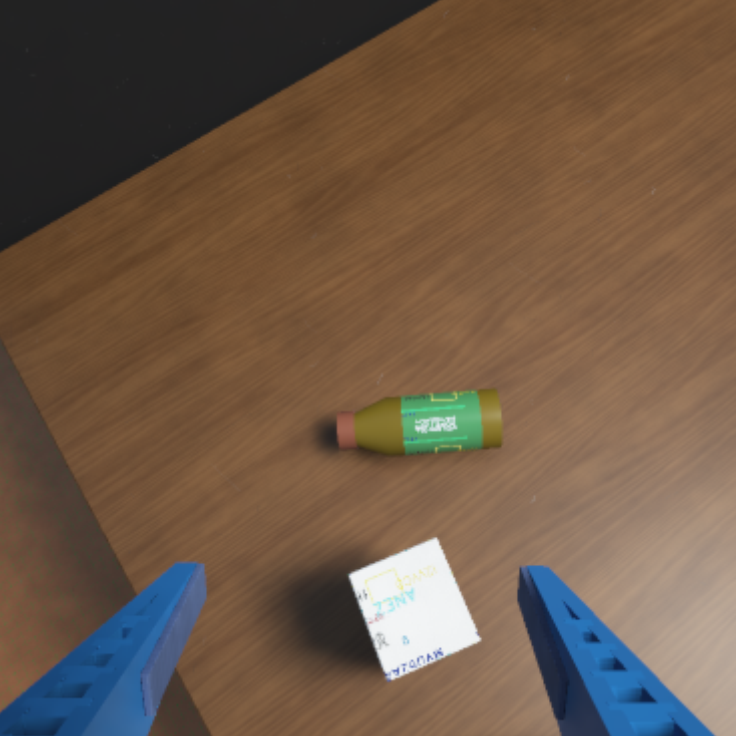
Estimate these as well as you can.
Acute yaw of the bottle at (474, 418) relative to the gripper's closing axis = 4°
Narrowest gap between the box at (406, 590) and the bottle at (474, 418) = 3.2 inches
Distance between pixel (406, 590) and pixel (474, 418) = 6.3 inches
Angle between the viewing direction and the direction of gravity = 25°
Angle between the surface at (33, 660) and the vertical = 90°
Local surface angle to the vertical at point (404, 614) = 90°
